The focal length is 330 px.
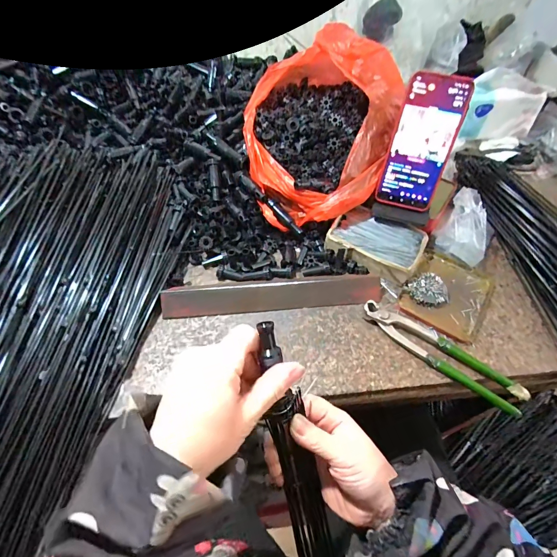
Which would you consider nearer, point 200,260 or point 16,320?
point 16,320

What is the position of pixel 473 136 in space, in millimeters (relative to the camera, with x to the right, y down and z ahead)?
(366, -267, 621)

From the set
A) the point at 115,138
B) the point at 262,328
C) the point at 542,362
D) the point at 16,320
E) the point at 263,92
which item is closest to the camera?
the point at 262,328

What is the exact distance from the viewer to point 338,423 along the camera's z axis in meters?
0.28

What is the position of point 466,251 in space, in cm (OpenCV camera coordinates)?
(26.4, -3.8, 46.5)

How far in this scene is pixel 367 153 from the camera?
45.4cm

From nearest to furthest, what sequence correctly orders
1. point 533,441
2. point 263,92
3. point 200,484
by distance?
point 200,484 < point 263,92 < point 533,441

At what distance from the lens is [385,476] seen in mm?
265

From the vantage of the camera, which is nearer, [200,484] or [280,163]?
[200,484]

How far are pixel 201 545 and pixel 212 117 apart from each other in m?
0.62

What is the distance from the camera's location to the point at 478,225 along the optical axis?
18.16 inches

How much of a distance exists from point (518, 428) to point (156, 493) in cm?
92.0

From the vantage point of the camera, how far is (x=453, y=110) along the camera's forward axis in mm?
421

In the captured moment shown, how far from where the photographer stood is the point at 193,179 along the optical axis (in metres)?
0.52

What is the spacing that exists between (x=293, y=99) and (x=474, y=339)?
1.454ft

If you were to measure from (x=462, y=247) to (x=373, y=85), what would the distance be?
0.26 metres

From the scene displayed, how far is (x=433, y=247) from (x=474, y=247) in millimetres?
56

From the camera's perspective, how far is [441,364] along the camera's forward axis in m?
0.39

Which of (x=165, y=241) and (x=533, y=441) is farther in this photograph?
(x=533, y=441)

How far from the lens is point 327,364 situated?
39.8 cm

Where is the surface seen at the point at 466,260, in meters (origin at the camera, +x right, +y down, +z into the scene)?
(0.269, -0.025, 0.472)

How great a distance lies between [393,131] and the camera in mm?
448

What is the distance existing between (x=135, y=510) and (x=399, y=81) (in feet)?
1.81
